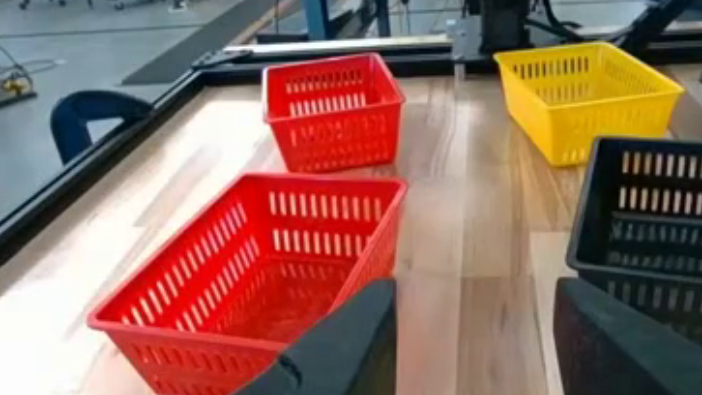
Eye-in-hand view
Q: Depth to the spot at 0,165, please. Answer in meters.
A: The spot at 0,165 sits about 3.167 meters away.
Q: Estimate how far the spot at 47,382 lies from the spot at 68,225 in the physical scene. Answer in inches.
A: It's about 7.3 inches.
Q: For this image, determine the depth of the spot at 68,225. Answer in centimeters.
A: Roughly 51.2 centimeters.
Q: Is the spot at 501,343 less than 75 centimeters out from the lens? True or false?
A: true
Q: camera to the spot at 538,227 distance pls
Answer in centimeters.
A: Close to 41.7 centimeters.
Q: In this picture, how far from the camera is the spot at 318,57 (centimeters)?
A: Estimated at 80.5 centimeters.
